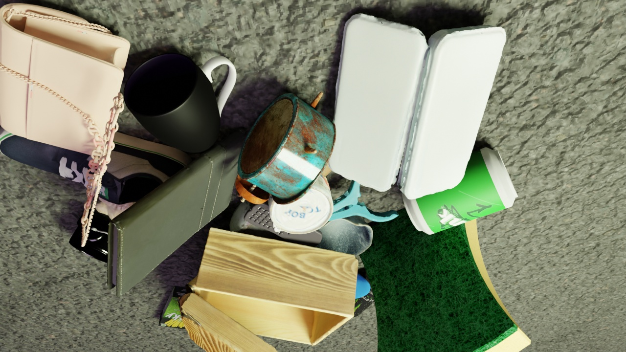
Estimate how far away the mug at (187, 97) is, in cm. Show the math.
Edges: (123, 88), (233, 87)
True span ~ 12.3 cm
Span in pixels = sqrt((233 - 123)**2 + (88 - 87)**2) = 110 px
Focal length ~ 450 px
Distance from the camera = focal length * true span / span in pixels = 450 * 12.3 / 110 = 50.3 cm
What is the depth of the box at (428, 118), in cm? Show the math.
Edges: (437, 31), (412, 199)
True span ~ 19.1 cm
Span in pixels = sqrt((437 - 412)**2 + (199 - 31)**2) = 170 px
Distance from the camera = focal length * true span / span in pixels = 450 * 19.1 / 170 = 50.6 cm
